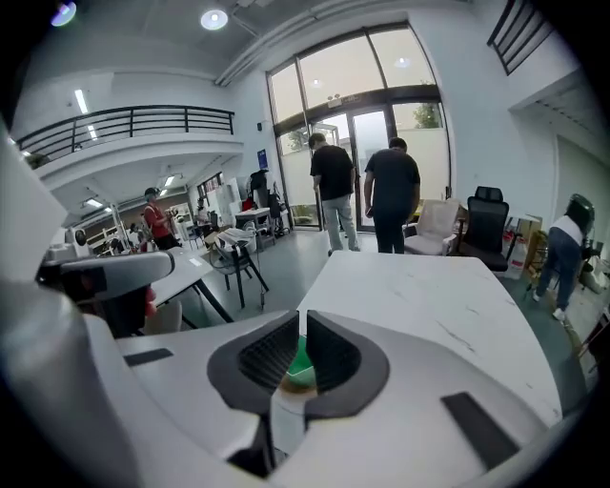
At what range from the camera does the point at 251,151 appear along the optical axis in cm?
332.2

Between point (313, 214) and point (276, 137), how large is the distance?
217.2 cm

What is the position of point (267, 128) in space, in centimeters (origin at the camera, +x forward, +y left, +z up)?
(288.1, 84.4, 268.9)

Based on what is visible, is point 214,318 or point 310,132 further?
point 310,132

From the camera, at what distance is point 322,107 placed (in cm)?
228.2

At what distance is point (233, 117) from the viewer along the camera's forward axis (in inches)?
124.44

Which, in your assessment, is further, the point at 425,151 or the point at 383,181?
the point at 425,151

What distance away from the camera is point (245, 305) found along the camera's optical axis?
57.43 inches

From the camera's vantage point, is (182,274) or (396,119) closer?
(182,274)

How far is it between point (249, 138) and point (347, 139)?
252.1 centimetres

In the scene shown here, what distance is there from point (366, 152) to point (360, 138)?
0.283m

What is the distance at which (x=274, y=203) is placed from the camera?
10.142 ft

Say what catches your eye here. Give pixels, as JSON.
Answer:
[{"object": "bowl", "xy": [300, 366]}]

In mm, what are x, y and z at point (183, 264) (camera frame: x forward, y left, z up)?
(834, 837, -170)

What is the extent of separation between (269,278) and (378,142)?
2952 millimetres

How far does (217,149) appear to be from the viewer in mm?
2941

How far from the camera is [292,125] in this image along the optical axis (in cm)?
279.0

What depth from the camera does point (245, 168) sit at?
3.634 m
